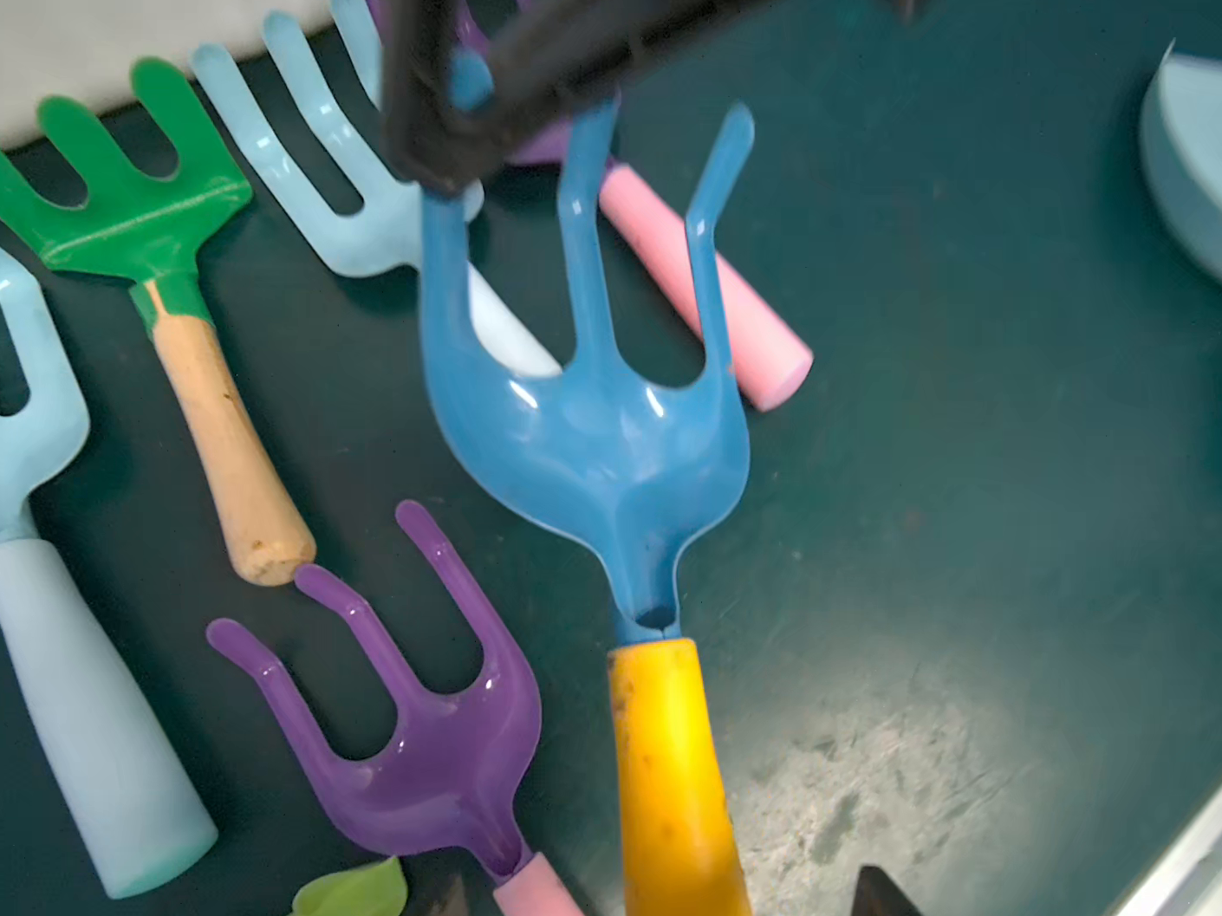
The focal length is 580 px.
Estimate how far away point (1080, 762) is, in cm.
21.6
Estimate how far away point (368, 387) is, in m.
0.210
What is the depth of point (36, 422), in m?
0.189
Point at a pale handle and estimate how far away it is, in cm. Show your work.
Pixel: (135, 806)
Edges: (2, 543), (170, 879)
Apparent size = √((170 - 2)² + (879 - 543)²) = 376 px
Actual size ≈ 10.6 cm
Depth = focal length × actual size / apparent size = 580 × 10.6 / 376 = 16.4 cm
